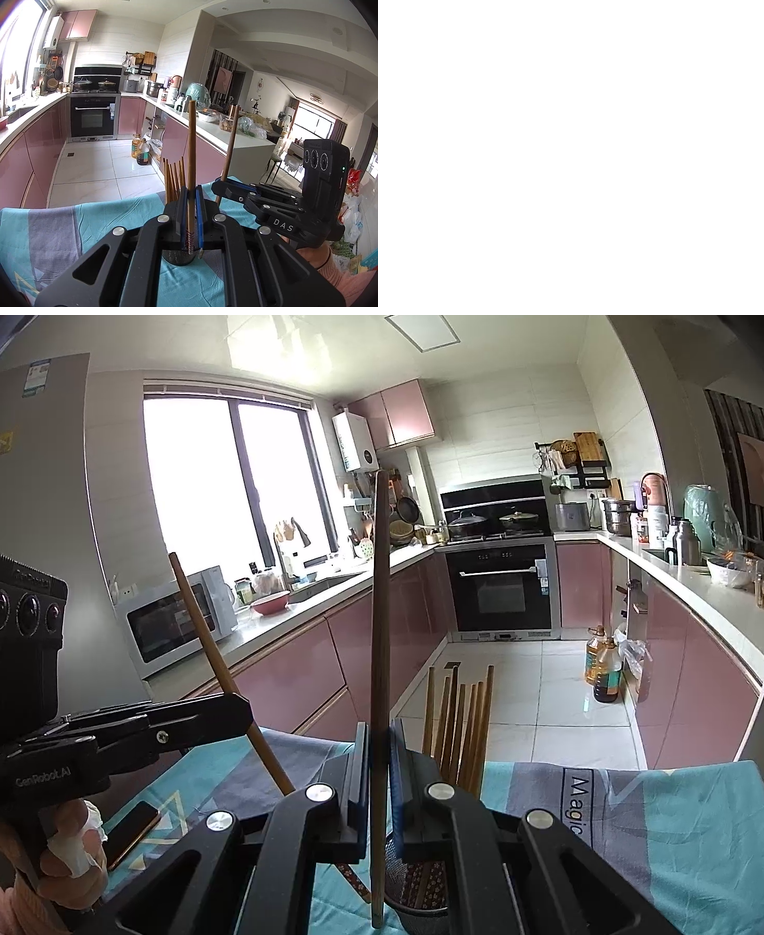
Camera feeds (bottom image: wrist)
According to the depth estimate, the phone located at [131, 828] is 0.3 meters from the camera.
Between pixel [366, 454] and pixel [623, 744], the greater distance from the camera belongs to pixel [366, 454].
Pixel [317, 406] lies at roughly 2.2 meters from the camera.
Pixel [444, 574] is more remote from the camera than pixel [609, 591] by 0.7 meters.
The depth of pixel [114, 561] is 1.0 meters.
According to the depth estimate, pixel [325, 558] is 2.3 meters from the camera.
